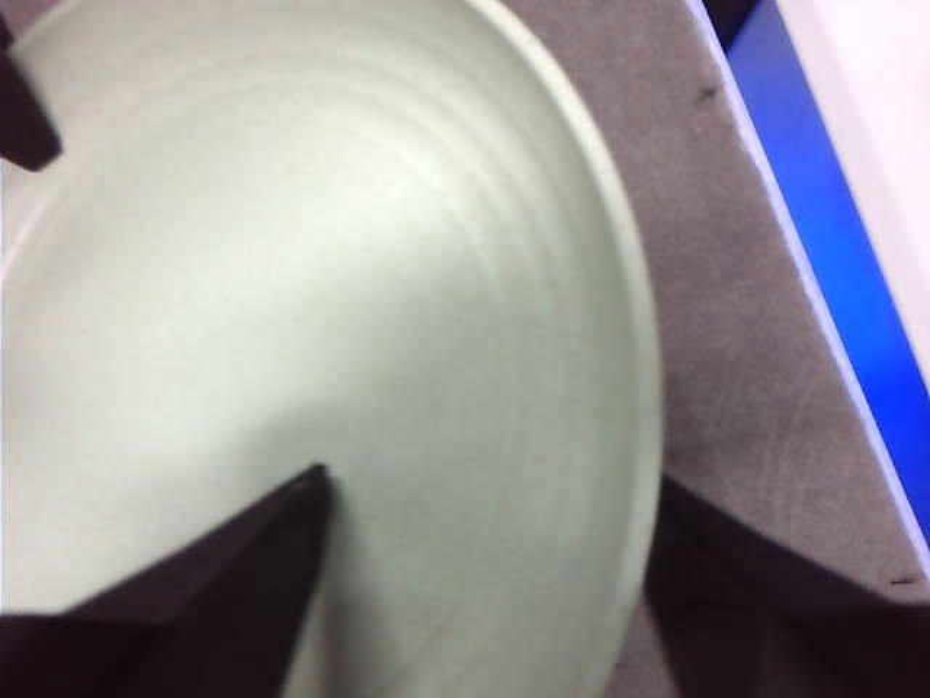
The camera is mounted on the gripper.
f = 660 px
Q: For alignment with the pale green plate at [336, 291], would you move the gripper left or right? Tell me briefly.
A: Looks like left.
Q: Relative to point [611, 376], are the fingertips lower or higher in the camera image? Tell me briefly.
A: The fingertips are lower in the camera image.
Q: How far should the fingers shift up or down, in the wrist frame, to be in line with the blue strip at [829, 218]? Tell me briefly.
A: 1.0 inches up relative to the gripper axis.
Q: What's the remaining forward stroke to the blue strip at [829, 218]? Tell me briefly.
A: 6.5 inches or so.
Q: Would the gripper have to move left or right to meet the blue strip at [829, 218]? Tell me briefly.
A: Right, no doubt.
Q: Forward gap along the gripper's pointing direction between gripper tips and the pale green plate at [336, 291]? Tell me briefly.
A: 0.7 inches from the fingertips.
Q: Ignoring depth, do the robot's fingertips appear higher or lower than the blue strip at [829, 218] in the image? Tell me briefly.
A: In the image, the robot's fingertips appear lower than the blue strip at [829, 218].
